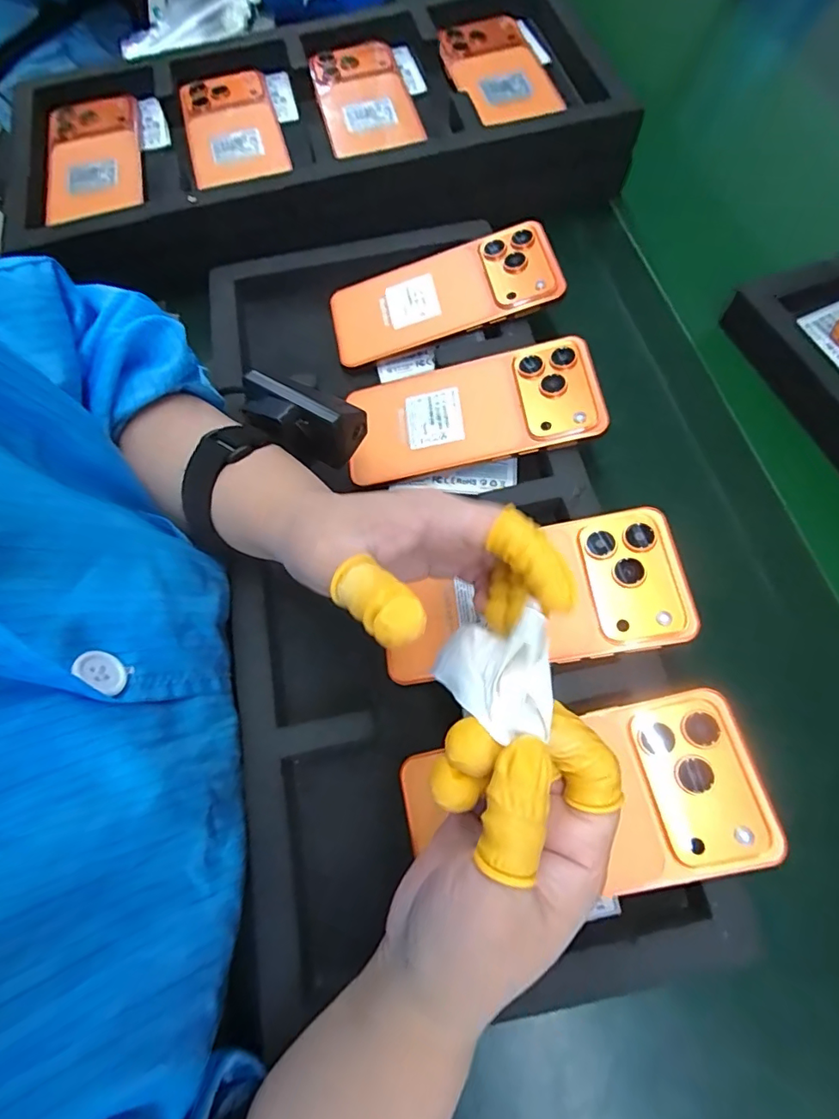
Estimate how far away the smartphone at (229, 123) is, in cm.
42.4
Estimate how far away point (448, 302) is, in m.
0.371
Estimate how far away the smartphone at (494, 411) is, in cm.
33.3
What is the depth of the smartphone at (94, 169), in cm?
42.7
